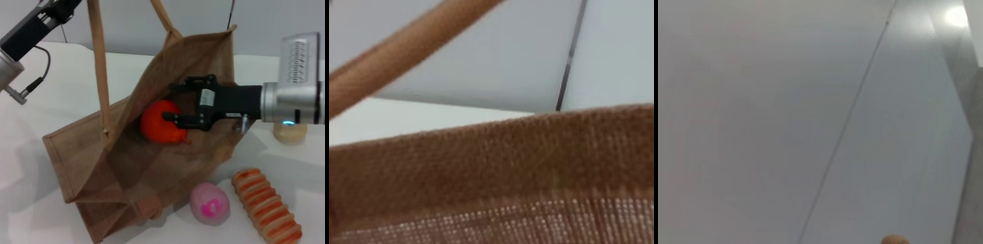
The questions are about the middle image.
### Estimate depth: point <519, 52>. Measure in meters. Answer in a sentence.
The range from the camera to point <519, 52> is 0.90 m.

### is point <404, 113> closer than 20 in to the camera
no

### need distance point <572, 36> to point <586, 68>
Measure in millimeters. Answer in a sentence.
The actual distance between point <572, 36> and point <586, 68> is close to 57 mm.

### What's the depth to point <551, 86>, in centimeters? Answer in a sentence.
In this image, the depth of point <551, 86> is roughly 94 cm.

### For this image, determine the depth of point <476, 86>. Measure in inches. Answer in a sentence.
Relative to the camera, point <476, 86> sits at a depth of 35 in.

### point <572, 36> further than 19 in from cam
yes

